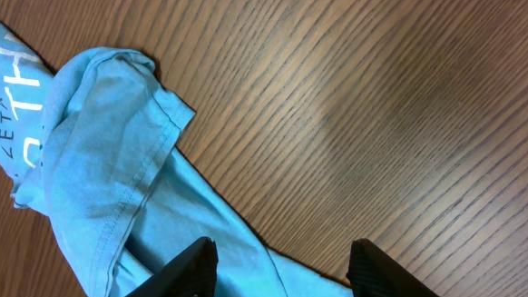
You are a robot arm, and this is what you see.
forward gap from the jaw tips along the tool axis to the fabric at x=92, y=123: 14 cm.
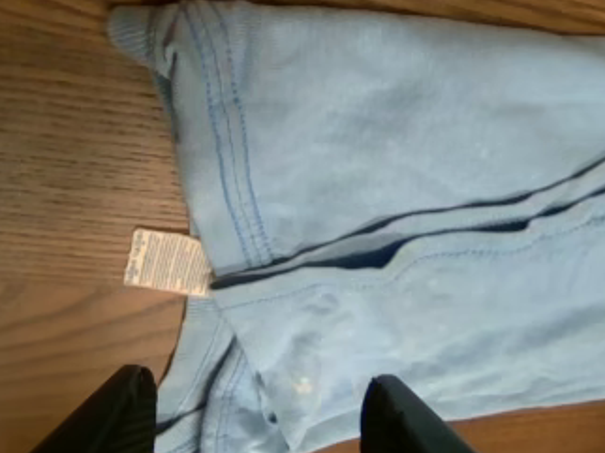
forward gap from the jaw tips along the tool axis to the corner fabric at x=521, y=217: 12 cm.
